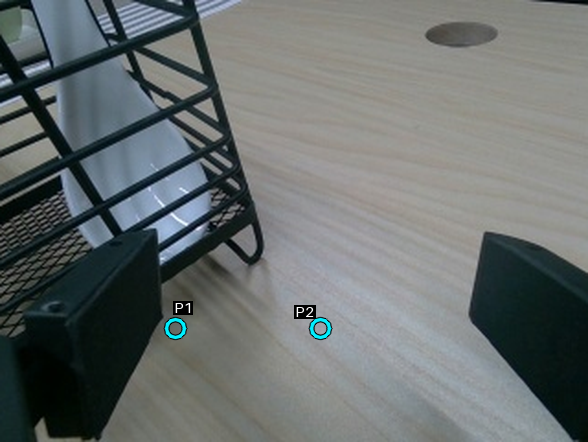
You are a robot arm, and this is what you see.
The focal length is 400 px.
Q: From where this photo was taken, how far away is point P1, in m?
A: Roughly 0.145 meters.
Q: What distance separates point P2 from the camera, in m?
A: Roughly 0.138 meters.
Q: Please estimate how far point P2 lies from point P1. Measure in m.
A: Roughly 0.053 meters.
